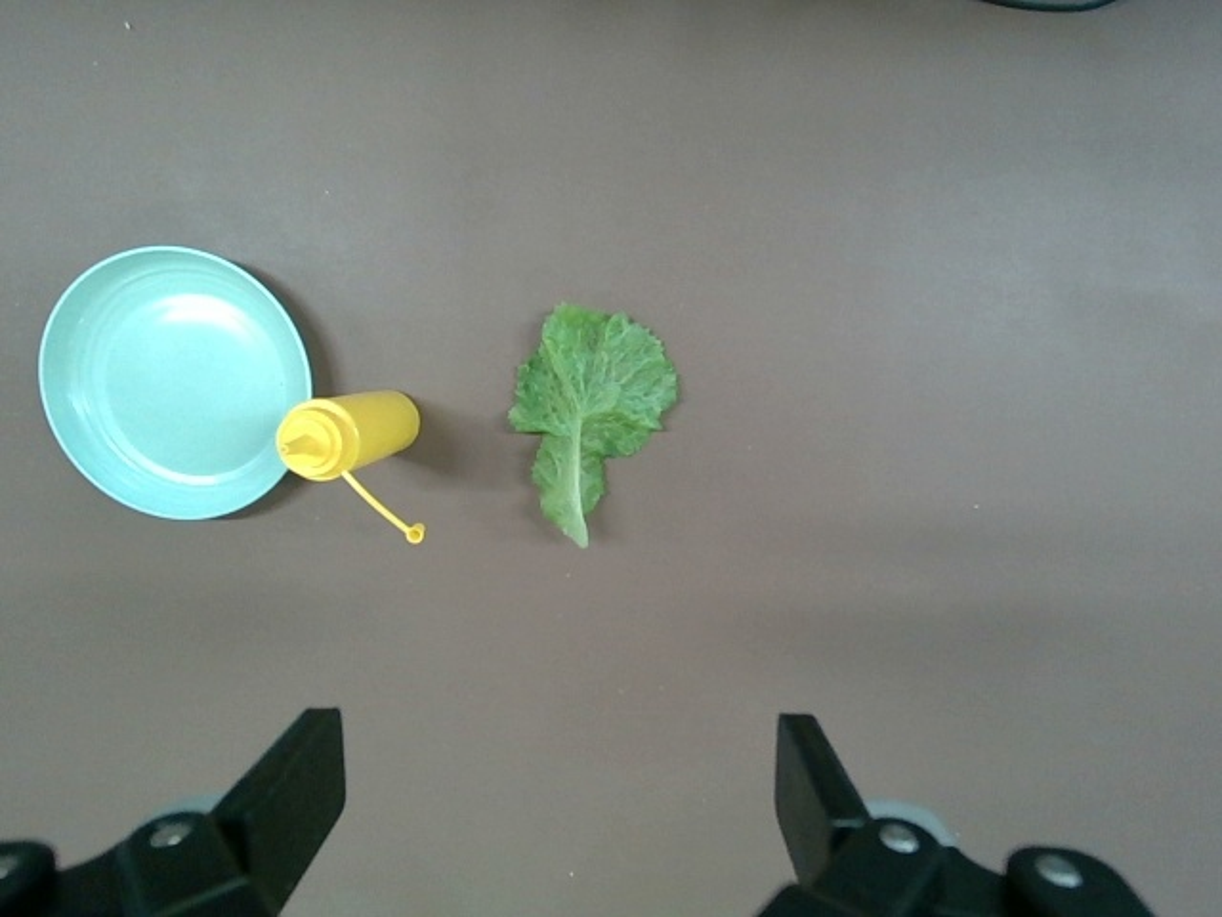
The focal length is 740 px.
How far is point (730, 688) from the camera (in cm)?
59.1
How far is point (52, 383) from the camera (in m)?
0.54
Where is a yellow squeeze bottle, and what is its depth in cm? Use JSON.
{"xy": [329, 438], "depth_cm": 41.0}
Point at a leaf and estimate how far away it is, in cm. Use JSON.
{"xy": [600, 383], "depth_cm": 53.7}
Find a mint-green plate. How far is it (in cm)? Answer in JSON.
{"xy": [172, 362], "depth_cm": 54.8}
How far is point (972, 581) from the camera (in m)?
0.58
